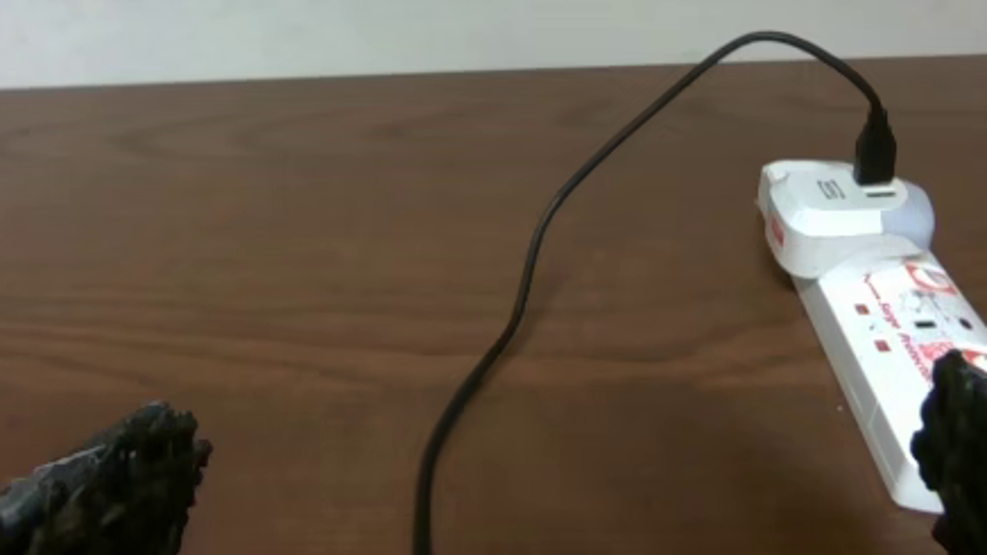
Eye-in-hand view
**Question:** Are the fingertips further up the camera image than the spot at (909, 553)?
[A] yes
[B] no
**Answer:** A

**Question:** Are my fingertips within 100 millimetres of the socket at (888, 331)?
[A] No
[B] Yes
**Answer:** A

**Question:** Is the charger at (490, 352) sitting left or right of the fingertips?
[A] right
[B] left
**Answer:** B

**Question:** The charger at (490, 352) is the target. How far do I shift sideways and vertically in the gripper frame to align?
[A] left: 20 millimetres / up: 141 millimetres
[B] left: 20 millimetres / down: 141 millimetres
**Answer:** B

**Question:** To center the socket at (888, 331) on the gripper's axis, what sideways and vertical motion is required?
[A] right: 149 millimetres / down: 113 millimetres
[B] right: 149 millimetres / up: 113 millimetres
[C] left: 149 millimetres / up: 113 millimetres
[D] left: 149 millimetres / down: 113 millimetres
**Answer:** A

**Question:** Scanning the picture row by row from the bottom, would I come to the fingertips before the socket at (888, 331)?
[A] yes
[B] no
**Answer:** A

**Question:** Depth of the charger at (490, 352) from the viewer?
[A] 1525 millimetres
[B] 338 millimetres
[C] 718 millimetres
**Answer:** B

